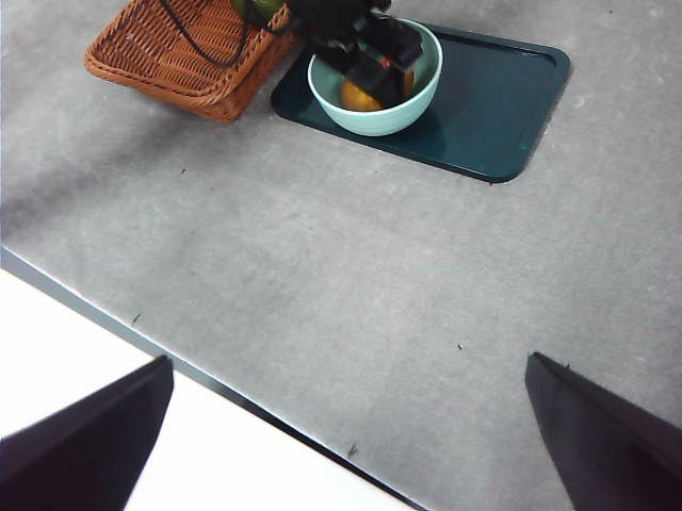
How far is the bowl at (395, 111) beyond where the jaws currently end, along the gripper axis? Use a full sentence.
Measured along the approach axis, the fingertips are short of the bowl at (395, 111) by 30.5 centimetres.
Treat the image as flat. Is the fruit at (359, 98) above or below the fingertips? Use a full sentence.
The fruit at (359, 98) appears above the fingertips in the image.
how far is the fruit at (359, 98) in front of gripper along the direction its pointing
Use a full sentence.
The forward offset of the fruit at (359, 98) from the gripper's fingertips along the tool axis is 34.7 centimetres.
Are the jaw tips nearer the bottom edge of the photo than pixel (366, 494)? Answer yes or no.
No.
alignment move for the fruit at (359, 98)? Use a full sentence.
Along its own axes, the gripper should go toward the fruit at (359, 98) by 0.9 centimetres to the right and 4.6 centimetres up.
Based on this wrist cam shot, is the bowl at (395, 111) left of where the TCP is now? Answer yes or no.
No
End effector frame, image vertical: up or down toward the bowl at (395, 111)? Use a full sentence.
To aim directly at the bowl at (395, 111), the end effector must shift, in its own camera frame, up.
